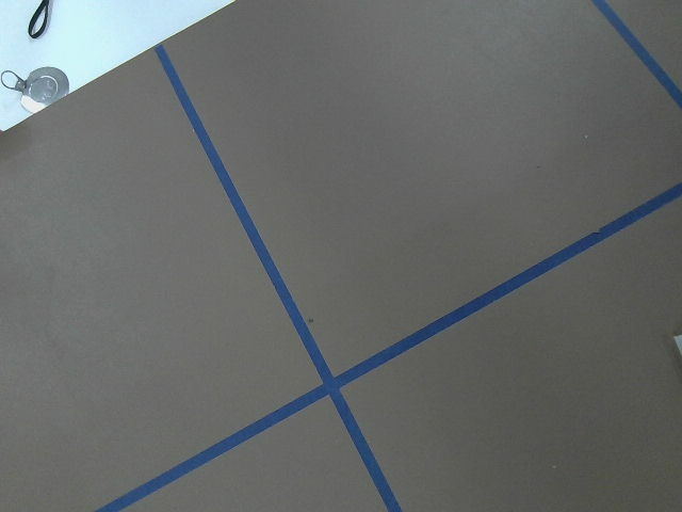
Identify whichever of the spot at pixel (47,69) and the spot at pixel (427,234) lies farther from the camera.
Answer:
The spot at pixel (47,69).
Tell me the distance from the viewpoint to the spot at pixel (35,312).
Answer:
19.2 in.
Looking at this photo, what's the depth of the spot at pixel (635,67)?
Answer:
18.3 in.
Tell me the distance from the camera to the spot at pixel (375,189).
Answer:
18.6 in.
